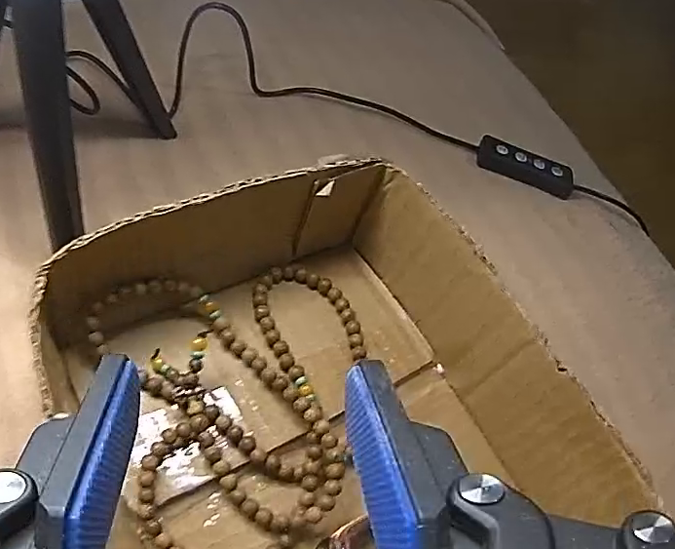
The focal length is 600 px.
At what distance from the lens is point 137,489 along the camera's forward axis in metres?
0.212

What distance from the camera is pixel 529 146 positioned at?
0.419 meters

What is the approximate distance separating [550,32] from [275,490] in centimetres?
136.2

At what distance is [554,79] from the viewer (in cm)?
117.6

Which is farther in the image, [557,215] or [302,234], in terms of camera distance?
[557,215]

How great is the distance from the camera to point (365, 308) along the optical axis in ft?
0.955

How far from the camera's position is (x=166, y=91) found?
350 mm

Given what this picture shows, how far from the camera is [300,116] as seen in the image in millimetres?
366

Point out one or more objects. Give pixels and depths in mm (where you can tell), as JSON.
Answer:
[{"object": "open cardboard box", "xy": [519, 329], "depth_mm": 246}, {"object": "long brown wooden bead necklace", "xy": [237, 436]}]

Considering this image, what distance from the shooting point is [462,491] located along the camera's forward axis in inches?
3.26

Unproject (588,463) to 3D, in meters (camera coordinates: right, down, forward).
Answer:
(0.108, 0.080, 0.231)

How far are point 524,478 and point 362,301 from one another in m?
0.116

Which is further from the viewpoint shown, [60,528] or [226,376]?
[226,376]

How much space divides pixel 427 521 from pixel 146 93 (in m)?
0.278

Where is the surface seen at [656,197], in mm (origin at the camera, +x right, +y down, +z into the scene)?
(628, -133, 1045)

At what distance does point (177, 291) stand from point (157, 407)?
0.168 ft

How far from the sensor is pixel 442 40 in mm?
469

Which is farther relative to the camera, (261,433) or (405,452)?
(261,433)
